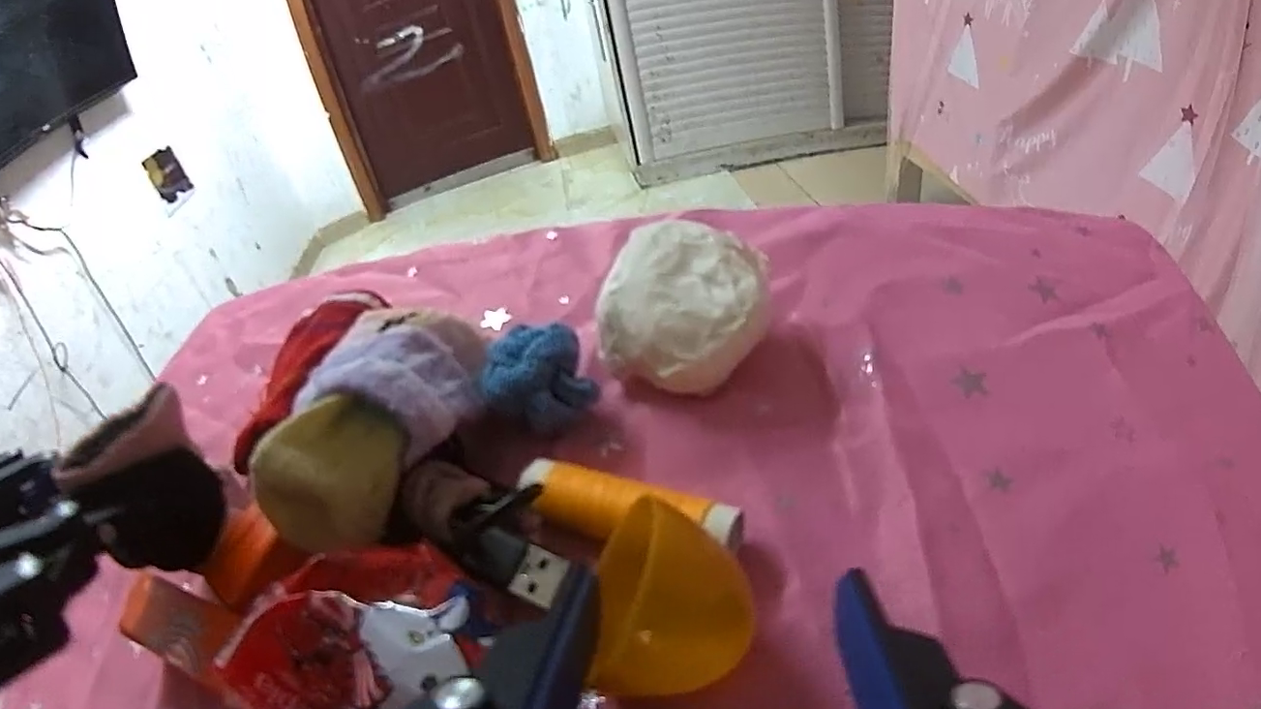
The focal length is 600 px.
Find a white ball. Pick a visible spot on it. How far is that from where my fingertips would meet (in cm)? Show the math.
Where the fingertips would meet: at (722, 606), depth ≈ 12.9 cm
White ball: at (686, 292), depth ≈ 16.8 cm
Ahead = object depth - fingertip depth = 16.8 - 12.9 = 3.9 cm
Right of the fingertips ≈ -1.0 cm
Down from the fingertips ≈ -7.9 cm
Distance = √(ahead² + right² + down²) = √(3.9² + (-1.0)² + (-7.9)²) = 8.9 cm
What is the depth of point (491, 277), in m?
0.25
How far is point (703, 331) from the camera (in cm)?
16.4
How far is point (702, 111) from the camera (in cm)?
182.2
